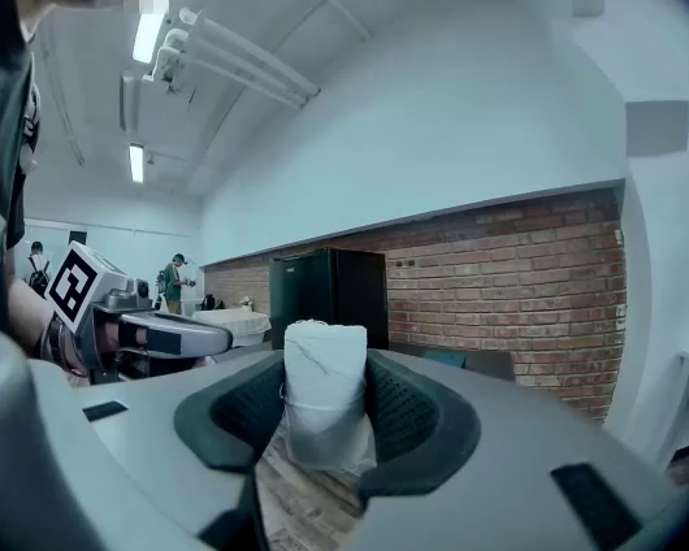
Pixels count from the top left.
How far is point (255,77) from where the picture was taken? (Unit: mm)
1108 mm.
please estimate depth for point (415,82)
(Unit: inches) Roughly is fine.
33 in.
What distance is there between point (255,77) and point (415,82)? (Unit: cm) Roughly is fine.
138 cm.
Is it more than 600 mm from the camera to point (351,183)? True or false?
True.
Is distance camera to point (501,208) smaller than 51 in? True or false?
True.
